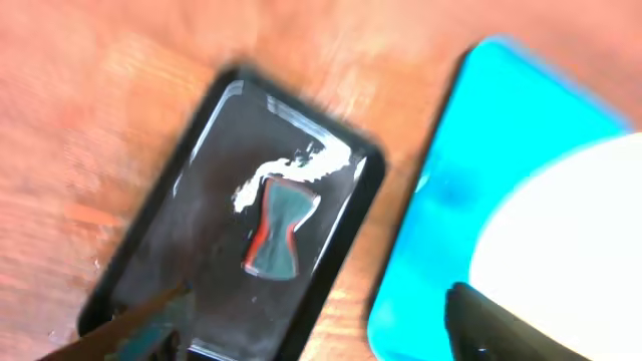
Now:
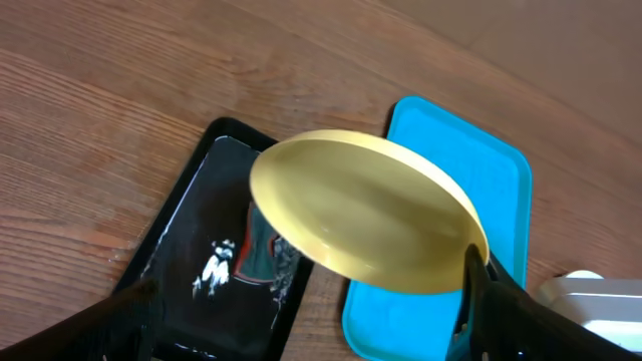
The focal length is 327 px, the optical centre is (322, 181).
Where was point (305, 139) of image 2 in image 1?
moved
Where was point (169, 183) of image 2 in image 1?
[166, 144]
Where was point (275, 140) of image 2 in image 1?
[306, 94]
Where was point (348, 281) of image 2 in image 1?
[382, 275]
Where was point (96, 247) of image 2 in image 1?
[78, 222]
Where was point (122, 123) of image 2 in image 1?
[105, 60]
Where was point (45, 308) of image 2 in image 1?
[22, 291]
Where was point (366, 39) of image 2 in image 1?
out of view
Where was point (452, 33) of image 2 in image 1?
out of view
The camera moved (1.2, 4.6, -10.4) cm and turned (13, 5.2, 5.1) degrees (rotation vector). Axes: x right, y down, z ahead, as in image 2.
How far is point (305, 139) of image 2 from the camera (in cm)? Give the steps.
Match in image 1: it moved, so can't triangulate
Depth by eye ~ 20.3 cm
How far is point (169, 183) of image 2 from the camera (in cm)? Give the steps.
Match in image 1: (166, 144)
Lens distortion: small
Without the rotation = (166, 144) rotated by (-13, -5.2, -5.1) degrees = (127, 235)
Parallax in y = 235 - 183 = 52 px
Pixels from centre = 235 - 181 = 54 px
Depth = (focal length * move down - pixels from centre * move ahead) / parallax = (327 * 4.6 - 54 * (-10.4)) / 52 = (1504.2 - (-561.6)) / 52 = 2065.8 / 52 = 39.7 cm
